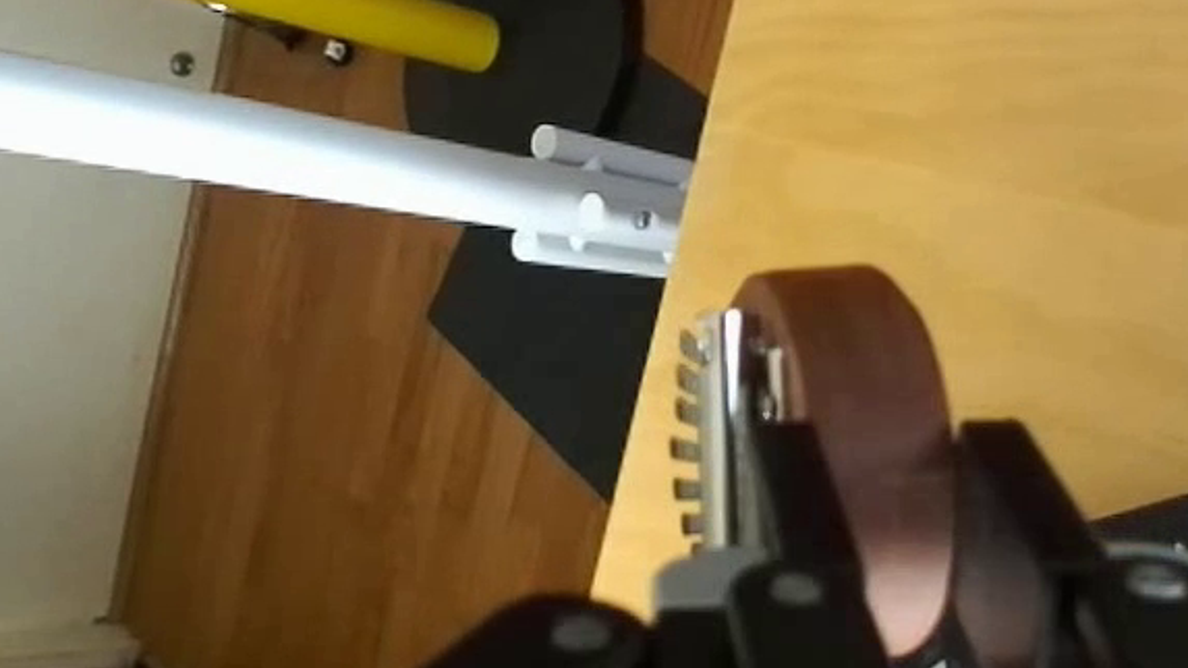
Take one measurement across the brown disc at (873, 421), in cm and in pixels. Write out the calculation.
Real span ~ 4.4 cm
Edge pixels: (812, 271), (947, 603)
Span in pixels = sqrt((947 - 812)**2 + (603 - 271)**2) = 358 px
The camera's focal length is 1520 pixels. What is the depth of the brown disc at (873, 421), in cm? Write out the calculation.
Distance = focal length * real span / span in pixels = 1520 * 4.4 / 358 = 18.7 cm
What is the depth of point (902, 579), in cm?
17.1
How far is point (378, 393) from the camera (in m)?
1.866
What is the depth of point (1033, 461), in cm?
15.4
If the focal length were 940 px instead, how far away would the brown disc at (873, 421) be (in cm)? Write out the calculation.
Distance = focal length * real span / span in pixels = 940 * 4.4 / 358 = 11.6 cm
